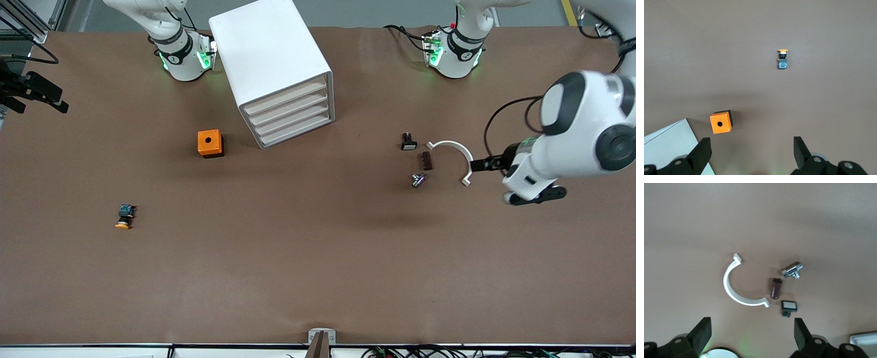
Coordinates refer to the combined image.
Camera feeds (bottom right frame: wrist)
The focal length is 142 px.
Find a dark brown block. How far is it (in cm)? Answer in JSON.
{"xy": [776, 288], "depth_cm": 41.9}
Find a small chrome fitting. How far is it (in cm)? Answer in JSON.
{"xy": [792, 270], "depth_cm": 40.0}
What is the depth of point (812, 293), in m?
0.46
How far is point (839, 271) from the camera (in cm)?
41.5
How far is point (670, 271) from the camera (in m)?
0.43
